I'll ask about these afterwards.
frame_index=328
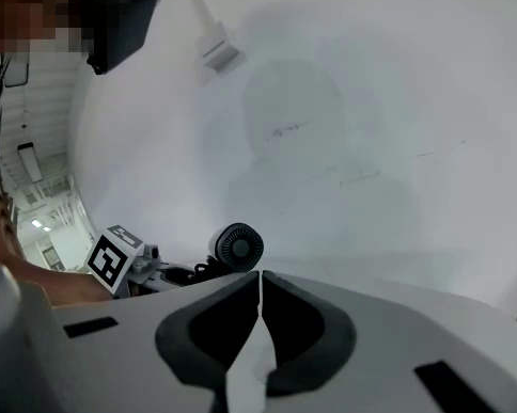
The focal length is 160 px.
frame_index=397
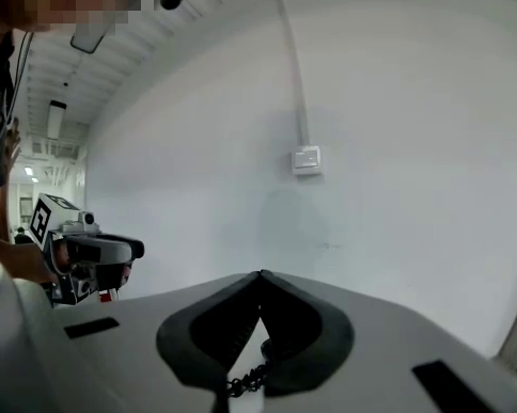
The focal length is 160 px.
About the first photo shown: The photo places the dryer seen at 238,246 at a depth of 21.9 centimetres.
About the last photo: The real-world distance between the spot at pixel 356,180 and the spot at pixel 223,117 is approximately 55.4 centimetres.
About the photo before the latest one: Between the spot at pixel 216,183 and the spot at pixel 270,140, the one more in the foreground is the spot at pixel 270,140.
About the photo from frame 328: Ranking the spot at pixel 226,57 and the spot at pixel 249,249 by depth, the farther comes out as the spot at pixel 226,57.
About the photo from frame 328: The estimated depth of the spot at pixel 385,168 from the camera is 23.8 centimetres.
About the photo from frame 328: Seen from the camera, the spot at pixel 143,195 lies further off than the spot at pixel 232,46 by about 36.2 centimetres.
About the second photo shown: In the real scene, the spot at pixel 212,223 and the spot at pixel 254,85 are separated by 58.5 centimetres, point to point.
